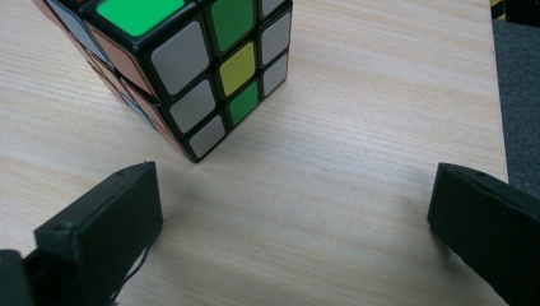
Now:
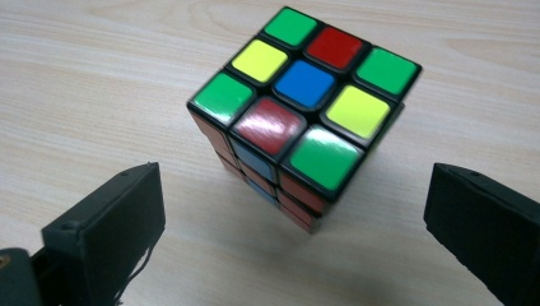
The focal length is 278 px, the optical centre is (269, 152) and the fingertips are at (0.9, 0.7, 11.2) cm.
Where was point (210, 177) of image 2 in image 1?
[100, 105]
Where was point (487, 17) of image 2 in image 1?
out of view
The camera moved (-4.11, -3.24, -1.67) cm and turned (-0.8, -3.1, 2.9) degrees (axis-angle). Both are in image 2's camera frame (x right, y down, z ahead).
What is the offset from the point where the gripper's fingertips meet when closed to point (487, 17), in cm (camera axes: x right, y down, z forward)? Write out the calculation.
In image 1: out of view, so can't triangulate
Depth by eye ~ 17.0 cm
Right of the camera ~ 13.5 cm
Down from the camera ~ -8.4 cm
Offset = (right, down, depth) - fingertips = (13.5, -8.4, 17.0) - (0.9, 0.7, 11.2) = (12.6, -9.1, 5.8) cm
Is that point where the fingertips would close? no
